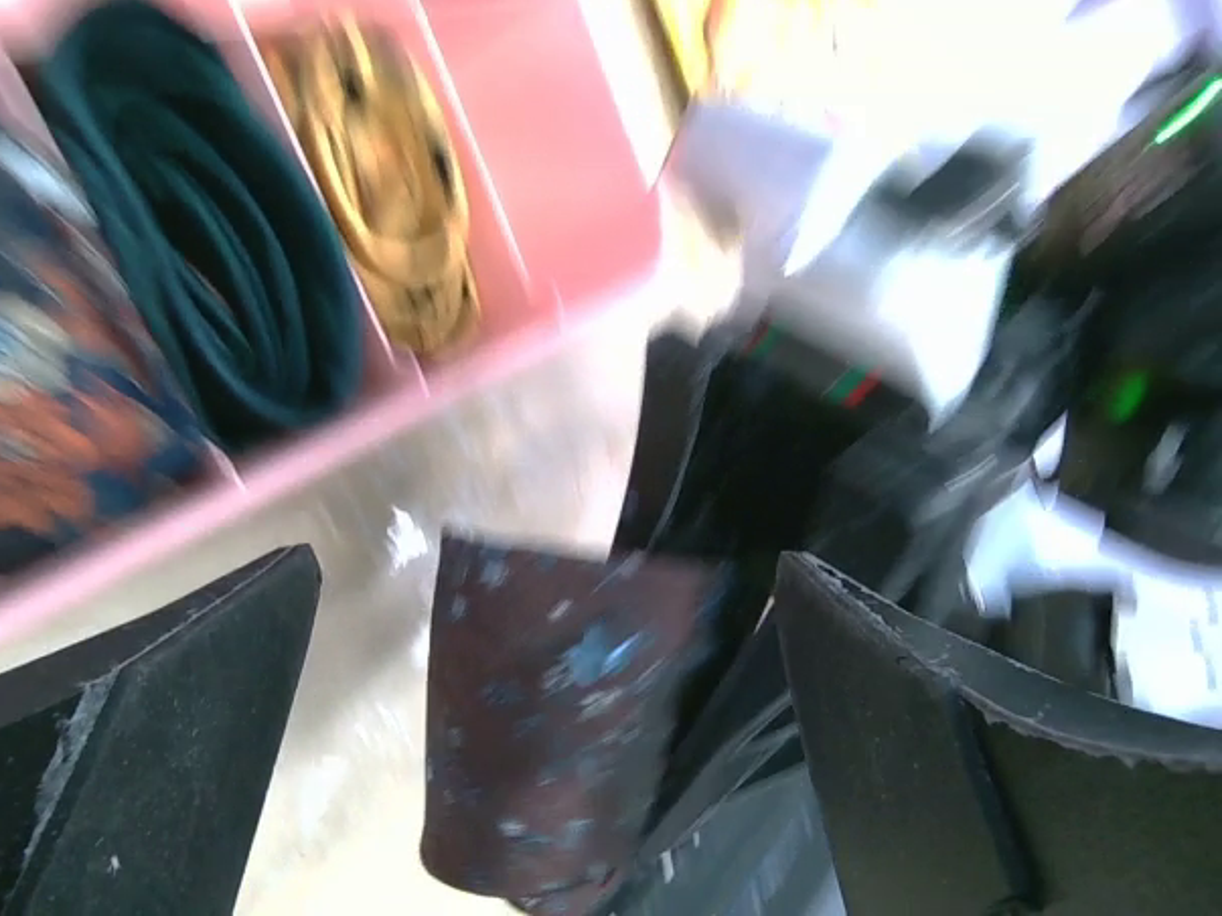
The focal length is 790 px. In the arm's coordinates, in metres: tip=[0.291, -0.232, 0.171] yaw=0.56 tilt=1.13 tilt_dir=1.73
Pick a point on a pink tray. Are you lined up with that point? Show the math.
Pink tray: pixel (562, 197)
Where the gripper would land if lowered vertically: (478, 564)
Offset right in the picture ≈ 0.086 m
Offset up in the picture ≈ 0.135 m
Picture right, in the arm's axes = (cos(yaw), sin(yaw)) = (cos(0.56), sin(0.56)) = (0.847, 0.531)
Picture up, in the arm's axes = (-sin(yaw), cos(yaw)) = (-0.531, 0.847)
Move = offset right · picture right + offset up · picture up = 0.086 · (0.847, 0.531) + 0.135 · (-0.531, 0.847) = (0.001, 0.160) m
New position = tip + move = (0.291, -0.232) + (0.001, 0.160) = (0.292, -0.072) m
Length of the move = √(0.001² + 0.160²) = 0.160 m
Lined up (within 0.02 m)? 0.160 ≥ 0.02, so no
